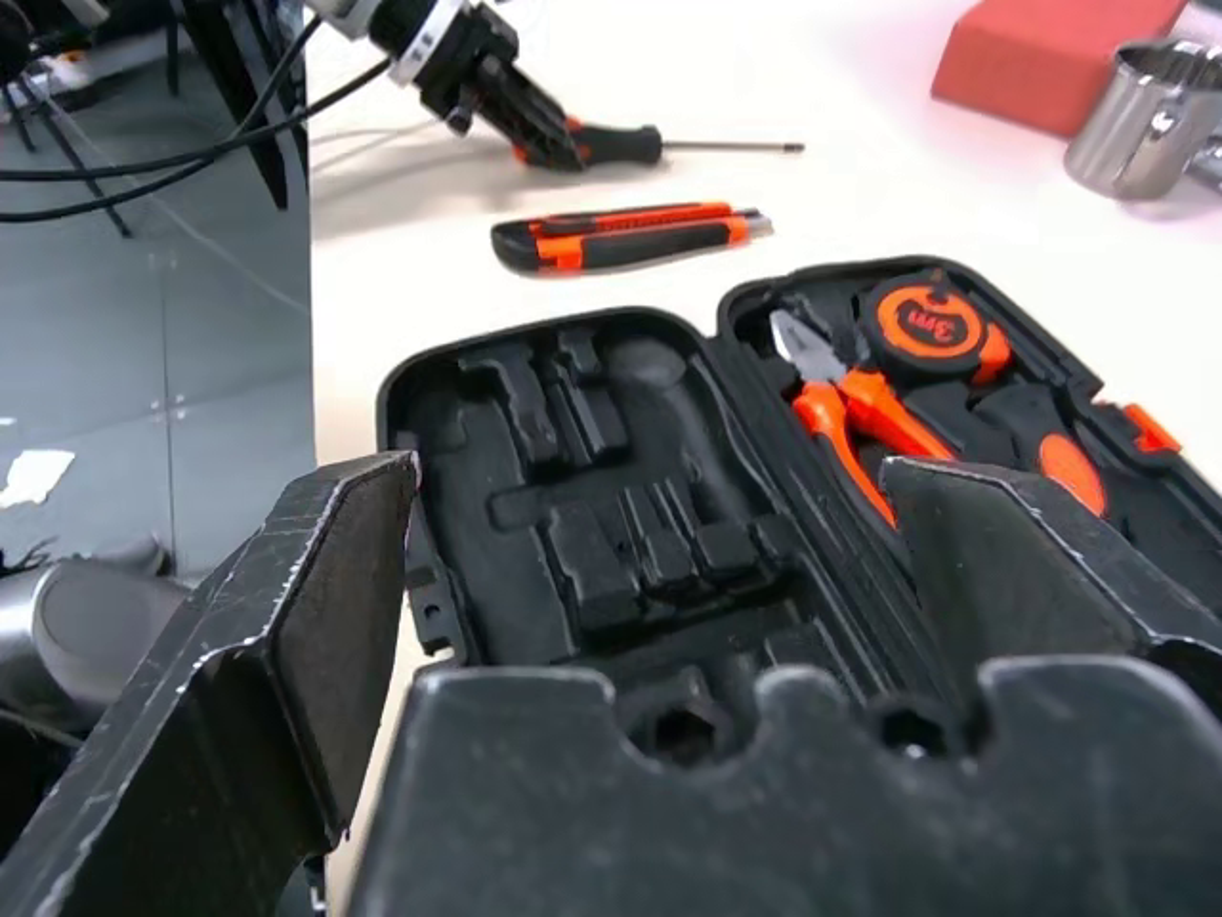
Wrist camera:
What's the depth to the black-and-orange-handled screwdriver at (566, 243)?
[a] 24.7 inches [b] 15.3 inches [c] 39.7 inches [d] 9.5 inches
[b]
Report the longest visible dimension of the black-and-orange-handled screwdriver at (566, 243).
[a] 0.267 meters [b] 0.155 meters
[b]
